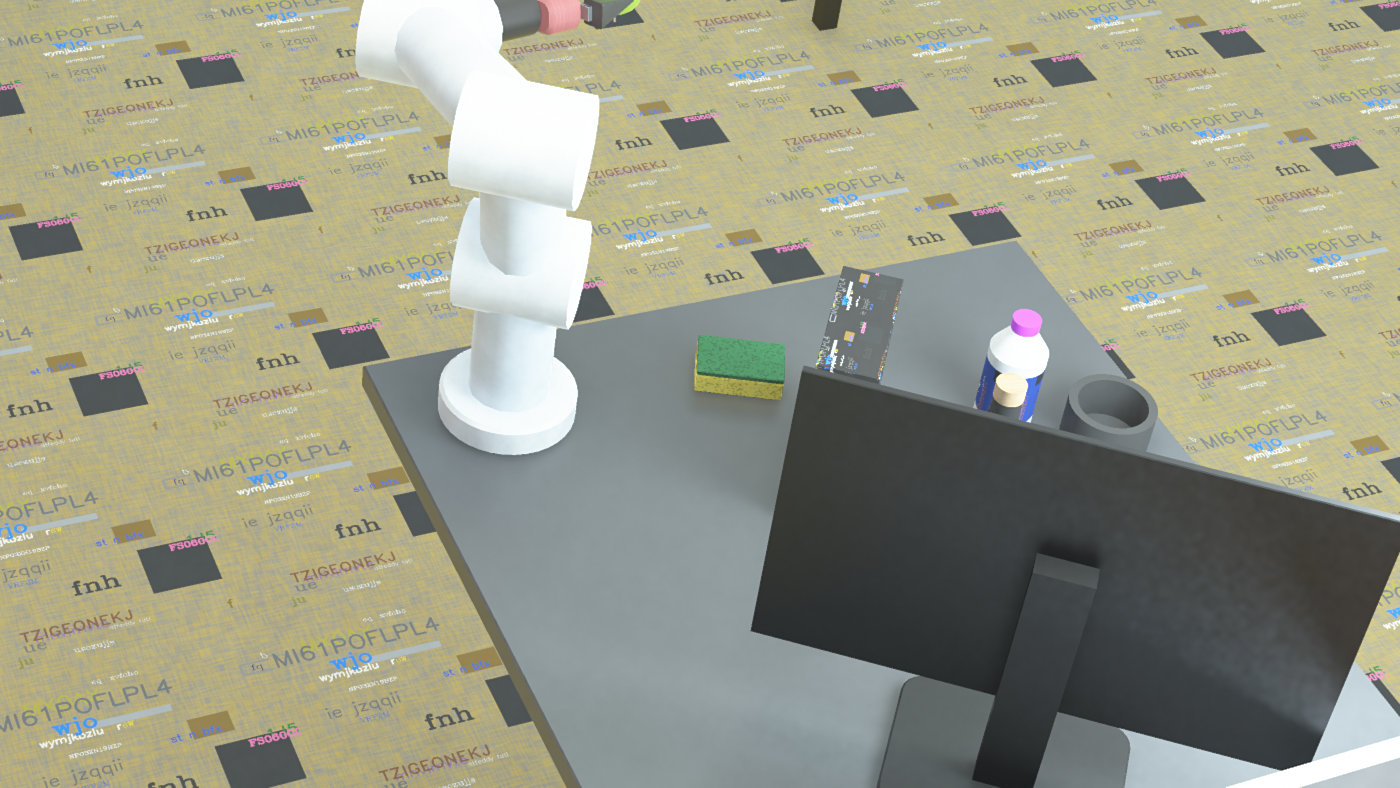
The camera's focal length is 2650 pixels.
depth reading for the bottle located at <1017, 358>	2.73 meters
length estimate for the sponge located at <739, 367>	0.09 meters
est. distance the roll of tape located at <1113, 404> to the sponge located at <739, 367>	0.40 meters
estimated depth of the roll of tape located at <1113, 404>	2.83 meters
